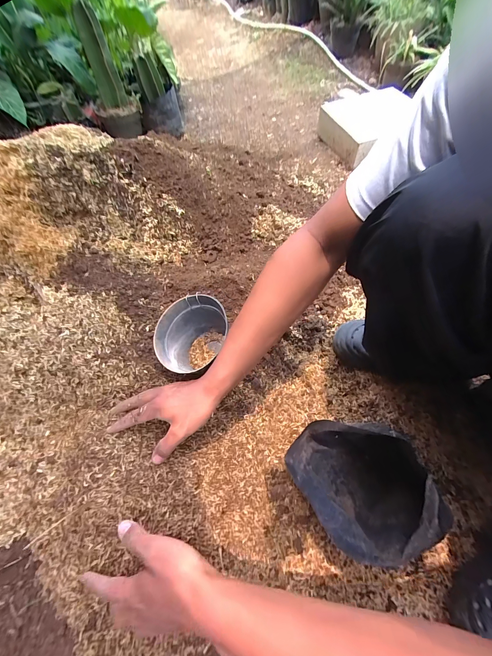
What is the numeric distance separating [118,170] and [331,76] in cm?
163.1

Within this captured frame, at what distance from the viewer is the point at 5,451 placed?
0.393 metres

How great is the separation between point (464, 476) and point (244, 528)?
15.09 inches

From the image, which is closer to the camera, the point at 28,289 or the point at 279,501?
the point at 279,501

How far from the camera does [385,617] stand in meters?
0.198

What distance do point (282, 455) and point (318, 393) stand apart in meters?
0.154

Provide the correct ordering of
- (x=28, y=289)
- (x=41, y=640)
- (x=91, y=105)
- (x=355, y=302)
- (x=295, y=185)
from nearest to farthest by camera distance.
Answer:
(x=41, y=640) < (x=28, y=289) < (x=355, y=302) < (x=295, y=185) < (x=91, y=105)

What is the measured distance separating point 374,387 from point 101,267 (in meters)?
0.591

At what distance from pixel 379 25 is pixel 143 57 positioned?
4.019 ft

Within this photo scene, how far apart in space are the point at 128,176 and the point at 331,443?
644mm

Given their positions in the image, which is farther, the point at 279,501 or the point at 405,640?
the point at 279,501

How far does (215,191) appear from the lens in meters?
0.615

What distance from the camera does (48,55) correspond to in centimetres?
108.9

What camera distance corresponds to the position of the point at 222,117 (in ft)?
4.287

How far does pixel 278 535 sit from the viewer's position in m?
0.401

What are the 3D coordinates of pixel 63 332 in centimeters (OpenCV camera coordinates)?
(-30.0, 0.8, 43.2)

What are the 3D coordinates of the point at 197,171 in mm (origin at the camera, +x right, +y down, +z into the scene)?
(-113, -364, 619)

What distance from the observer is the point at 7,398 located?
0.403m

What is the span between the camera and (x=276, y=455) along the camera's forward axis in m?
0.416

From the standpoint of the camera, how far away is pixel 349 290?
66.1 cm

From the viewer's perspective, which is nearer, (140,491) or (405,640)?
(405,640)

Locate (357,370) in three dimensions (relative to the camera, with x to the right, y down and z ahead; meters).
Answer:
(0.232, 0.088, 0.551)

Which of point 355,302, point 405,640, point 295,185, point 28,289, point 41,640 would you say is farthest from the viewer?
point 295,185
